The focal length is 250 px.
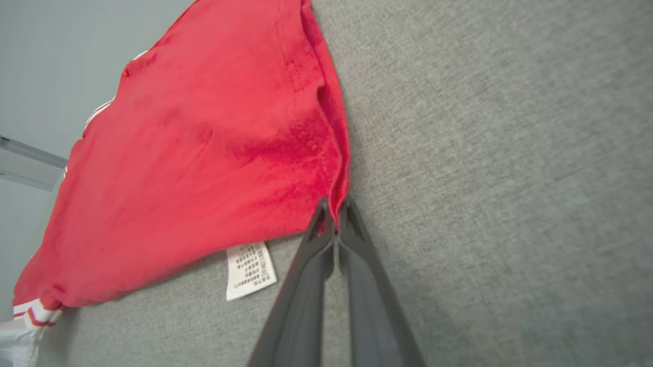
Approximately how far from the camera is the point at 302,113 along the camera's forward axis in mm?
104

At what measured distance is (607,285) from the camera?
6.1cm

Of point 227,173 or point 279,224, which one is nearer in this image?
point 279,224

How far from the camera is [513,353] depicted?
0.069 metres

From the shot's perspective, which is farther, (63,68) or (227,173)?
(63,68)

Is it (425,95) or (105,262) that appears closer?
(425,95)

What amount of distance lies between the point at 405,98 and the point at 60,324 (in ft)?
1.093

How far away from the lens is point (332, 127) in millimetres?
103

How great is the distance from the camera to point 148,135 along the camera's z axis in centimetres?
19.1

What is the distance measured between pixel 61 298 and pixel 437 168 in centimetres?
29.0

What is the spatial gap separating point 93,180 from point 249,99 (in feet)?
0.716

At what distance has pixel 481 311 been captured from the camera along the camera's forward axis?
0.073m

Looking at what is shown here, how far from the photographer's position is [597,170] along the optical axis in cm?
6.4

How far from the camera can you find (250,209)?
113mm

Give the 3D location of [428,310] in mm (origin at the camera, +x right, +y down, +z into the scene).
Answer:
(32, 40, 79)

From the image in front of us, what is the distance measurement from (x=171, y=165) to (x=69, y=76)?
82.7 cm

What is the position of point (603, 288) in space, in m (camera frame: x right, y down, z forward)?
(0.071, 0.027, 0.061)

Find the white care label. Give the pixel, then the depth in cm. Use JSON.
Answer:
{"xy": [249, 268], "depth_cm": 11.1}
